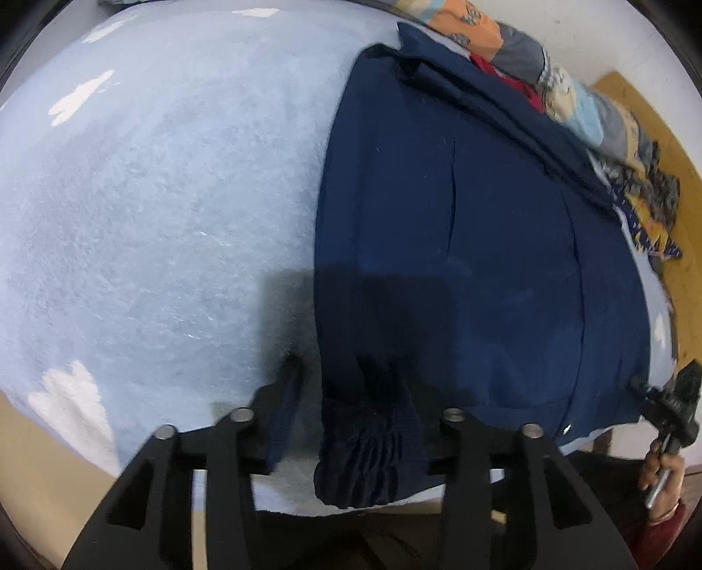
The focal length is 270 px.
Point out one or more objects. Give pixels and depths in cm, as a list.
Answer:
- bed (154, 219): 10.3 cm

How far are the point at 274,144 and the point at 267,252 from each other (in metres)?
0.07

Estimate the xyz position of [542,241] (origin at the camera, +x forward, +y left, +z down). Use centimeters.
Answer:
(18.0, -16.0, -4.3)

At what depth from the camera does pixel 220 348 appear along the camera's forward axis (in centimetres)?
10.0

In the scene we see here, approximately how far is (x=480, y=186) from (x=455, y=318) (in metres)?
0.10

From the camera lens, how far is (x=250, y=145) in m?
0.13

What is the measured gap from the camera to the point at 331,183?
130mm

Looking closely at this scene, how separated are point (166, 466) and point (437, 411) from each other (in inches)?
3.42

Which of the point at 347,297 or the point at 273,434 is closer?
the point at 273,434

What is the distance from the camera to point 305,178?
13.2 cm

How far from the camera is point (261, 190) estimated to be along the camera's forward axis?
0.12 metres

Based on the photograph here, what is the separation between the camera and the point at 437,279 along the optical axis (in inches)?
5.45

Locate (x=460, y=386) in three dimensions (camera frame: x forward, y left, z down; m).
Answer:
(0.131, -0.060, 0.050)

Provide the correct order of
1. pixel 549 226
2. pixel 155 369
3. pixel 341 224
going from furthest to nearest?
pixel 549 226 → pixel 341 224 → pixel 155 369

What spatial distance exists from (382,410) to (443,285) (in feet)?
0.24

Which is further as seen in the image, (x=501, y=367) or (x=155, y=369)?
(x=501, y=367)

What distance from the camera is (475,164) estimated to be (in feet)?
0.56

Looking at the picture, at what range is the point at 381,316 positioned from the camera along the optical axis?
0.13 metres
